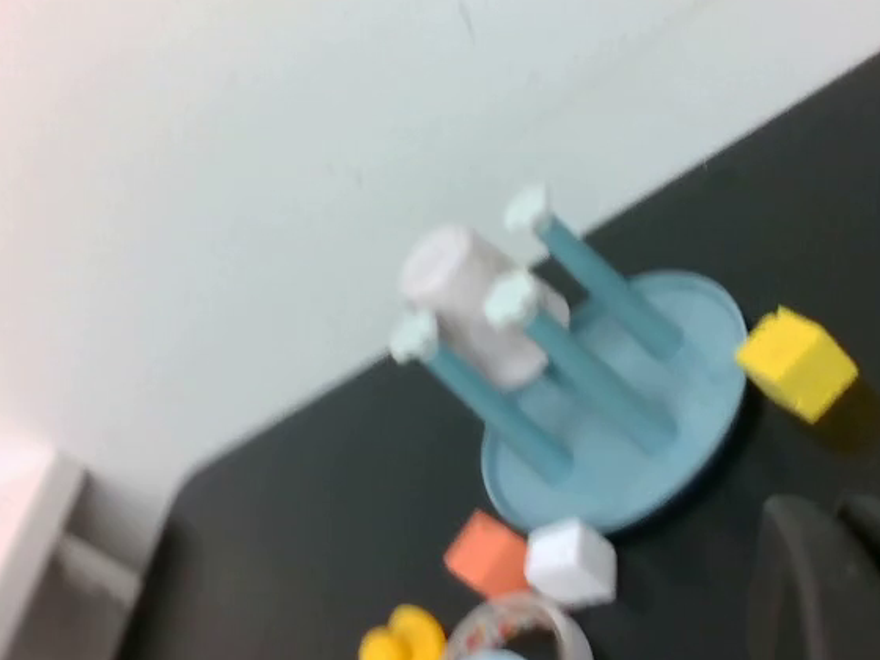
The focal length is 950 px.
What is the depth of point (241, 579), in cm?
60.9
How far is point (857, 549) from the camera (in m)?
0.10
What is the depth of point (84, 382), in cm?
78.6
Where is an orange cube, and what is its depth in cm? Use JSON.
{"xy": [484, 557], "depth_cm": 43.2}
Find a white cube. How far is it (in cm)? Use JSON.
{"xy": [568, 561], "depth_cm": 39.1}
